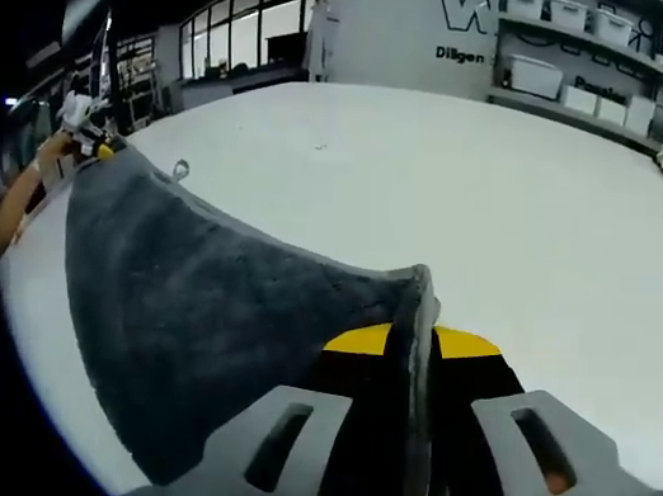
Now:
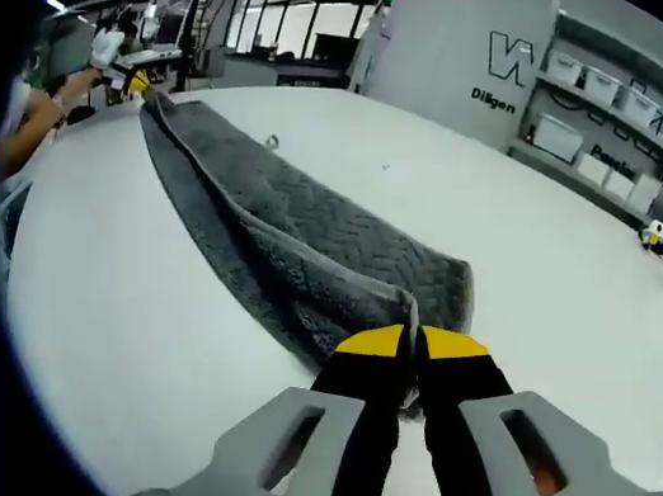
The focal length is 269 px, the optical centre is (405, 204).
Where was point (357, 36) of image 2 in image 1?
[306, 28]
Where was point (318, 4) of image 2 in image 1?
[260, 11]
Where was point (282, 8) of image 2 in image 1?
[227, 25]
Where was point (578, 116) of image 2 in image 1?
[551, 50]
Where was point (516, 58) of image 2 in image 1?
[472, 7]
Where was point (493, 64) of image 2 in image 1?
[450, 18]
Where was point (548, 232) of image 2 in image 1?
[557, 184]
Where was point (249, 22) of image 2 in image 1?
[199, 48]
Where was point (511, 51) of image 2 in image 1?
[465, 1]
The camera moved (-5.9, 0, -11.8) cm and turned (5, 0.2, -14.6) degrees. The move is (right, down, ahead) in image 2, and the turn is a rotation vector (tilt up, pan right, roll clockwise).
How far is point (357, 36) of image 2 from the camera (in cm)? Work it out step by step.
Same point in image 1: (306, 28)
Lens distortion: too large to triangulate
Depth by eye ≈ 330.0 cm
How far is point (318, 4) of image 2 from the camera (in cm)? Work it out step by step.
Same point in image 1: (260, 11)
Lens distortion: too large to triangulate
Depth by eye ≈ 342.9 cm
